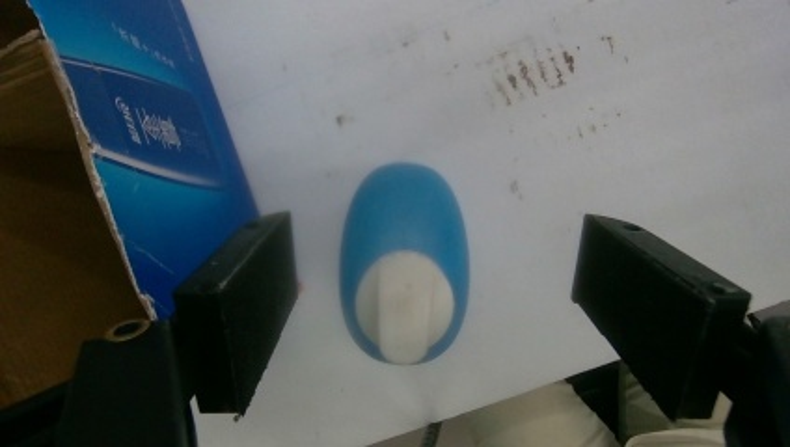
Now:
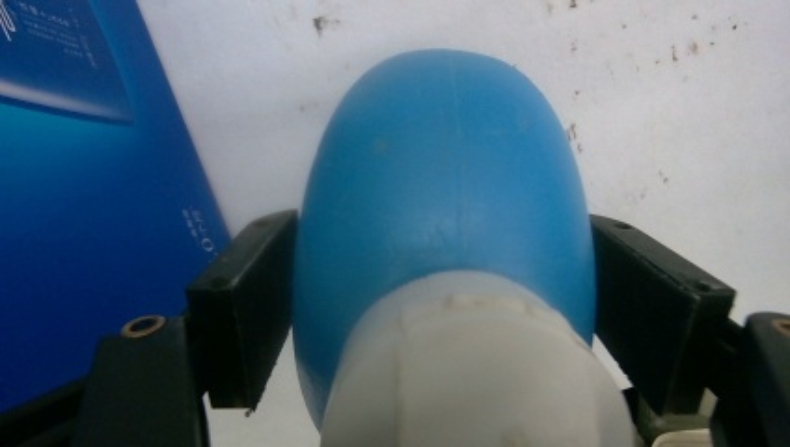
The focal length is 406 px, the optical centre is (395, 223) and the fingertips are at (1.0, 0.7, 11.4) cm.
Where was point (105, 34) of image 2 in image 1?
[210, 137]
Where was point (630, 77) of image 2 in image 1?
[551, 148]
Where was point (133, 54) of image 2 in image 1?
[222, 146]
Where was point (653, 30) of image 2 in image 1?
[564, 118]
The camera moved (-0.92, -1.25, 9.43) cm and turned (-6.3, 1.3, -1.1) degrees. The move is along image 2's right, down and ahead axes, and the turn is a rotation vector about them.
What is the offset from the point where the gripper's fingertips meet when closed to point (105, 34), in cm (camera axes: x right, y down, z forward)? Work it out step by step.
Same point in image 1: (210, 137)
Lens distortion: small
Corrected for the turn = (210, 137) rotated by (6.3, -1.3, 1.1) degrees = (195, 84)
Disparity in x = 195 − 105 = 90 px
Pixels from centre = 195 − 395 = -200 px
Depth = (focal length × move right − pixels from centre × move ahead) ÷ disparity = (406 × (-0.92) − (-200) × 9.43) ÷ 90 = (-373.52 − (-1886)) ÷ 90 = 1512.48 ÷ 90 = 16.8 cm
Right of the camera ≈ -12.1 cm
Down from the camera ≈ -8.0 cm
From the fingertips = (right, down, depth) − fingertips = (-12.1, -8.0, 16.8) − (1.0, 0.7, 11.4) = (-13.1, -8.7, 5.4) cm
Between the fingers? no
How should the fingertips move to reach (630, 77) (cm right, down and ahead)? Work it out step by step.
Same point in image 1: (551, 148)
Lens distortion: small
Corrected for the turn = (551, 148) rotated by (6.3, -1.3, 1.1) degrees = (546, 105)
Disparity in x = 546 − 630 = -84 px
Pixels from centre = 546 − 395 = 151 px
Depth = (focal length × move right − pixels from centre × move ahead) ÷ disparity = (406 × (-0.92) − 151 × 9.43) ÷ (-84) = (-373.52 − 1423.93) ÷ (-84) = -1797.45 ÷ (-84) = 21.4 cm
Right of the camera ≈ 12.6 cm
Down from the camera ≈ -7.8 cm
From the fingertips = (right, down, depth) − fingertips = (12.6, -7.8, 21.4) − (1.0, 0.7, 11.4) = (11.6, -8.5, 10.0) cm
Between the fingers? no
